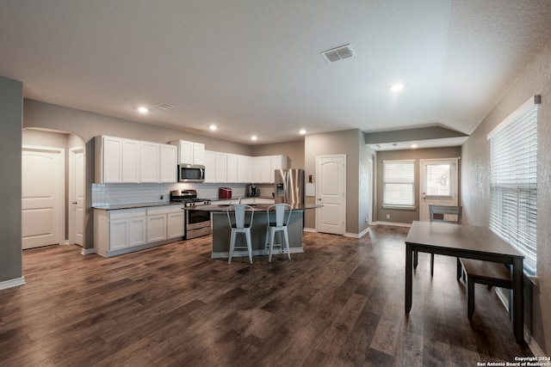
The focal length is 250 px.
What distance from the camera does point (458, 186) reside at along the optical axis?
6.48 meters

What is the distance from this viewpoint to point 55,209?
5176 millimetres

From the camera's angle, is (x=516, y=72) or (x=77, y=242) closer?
(x=516, y=72)

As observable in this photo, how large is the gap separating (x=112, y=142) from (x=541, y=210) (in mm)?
5746

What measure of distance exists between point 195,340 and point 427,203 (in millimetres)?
6967

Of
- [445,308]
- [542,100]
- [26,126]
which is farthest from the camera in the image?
[26,126]

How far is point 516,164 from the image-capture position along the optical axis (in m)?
2.50

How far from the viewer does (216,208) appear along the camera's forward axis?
13.9 feet

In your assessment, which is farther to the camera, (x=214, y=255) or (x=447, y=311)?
(x=214, y=255)

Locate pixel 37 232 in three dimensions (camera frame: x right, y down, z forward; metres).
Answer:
(-4.81, 0.99, 4.96)

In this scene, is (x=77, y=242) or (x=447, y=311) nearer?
(x=447, y=311)

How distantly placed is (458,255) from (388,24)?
207 centimetres

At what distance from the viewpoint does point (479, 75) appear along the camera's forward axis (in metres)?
2.50

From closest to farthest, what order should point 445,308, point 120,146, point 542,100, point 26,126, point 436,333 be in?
point 542,100, point 436,333, point 445,308, point 26,126, point 120,146

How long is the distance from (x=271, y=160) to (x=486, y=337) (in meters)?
5.93

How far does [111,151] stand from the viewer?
4.51 m

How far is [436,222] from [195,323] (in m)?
3.55

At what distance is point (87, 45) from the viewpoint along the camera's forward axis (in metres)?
2.31

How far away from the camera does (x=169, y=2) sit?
1759 mm

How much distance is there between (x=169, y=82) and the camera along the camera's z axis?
3174mm

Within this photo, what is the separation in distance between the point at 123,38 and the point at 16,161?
2.38 m

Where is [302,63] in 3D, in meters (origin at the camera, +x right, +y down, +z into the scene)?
(0.29, -1.29, 2.62)

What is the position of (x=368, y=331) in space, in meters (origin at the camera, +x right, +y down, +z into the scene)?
(0.83, 1.31, 2.17)
